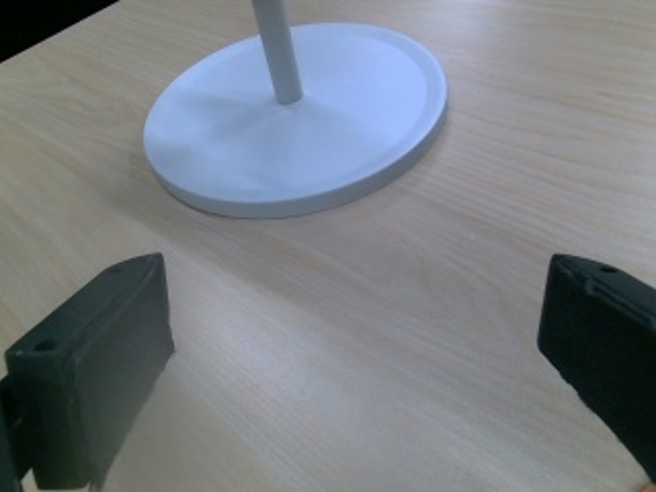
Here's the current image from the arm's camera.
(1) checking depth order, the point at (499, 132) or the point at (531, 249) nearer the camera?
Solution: the point at (531, 249)
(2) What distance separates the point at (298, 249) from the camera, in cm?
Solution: 23.1 centimetres
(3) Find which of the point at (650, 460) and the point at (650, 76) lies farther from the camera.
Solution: the point at (650, 76)
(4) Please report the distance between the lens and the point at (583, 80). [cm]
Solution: 28.9 centimetres
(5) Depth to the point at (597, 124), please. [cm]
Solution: 26.1 centimetres
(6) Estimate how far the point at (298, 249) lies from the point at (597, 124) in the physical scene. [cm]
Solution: 18.9 centimetres
